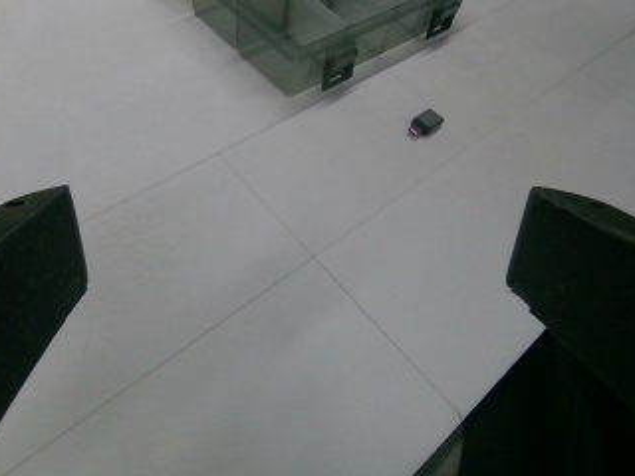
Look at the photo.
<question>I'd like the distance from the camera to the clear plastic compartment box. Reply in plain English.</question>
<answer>Maybe 0.274m.</answer>
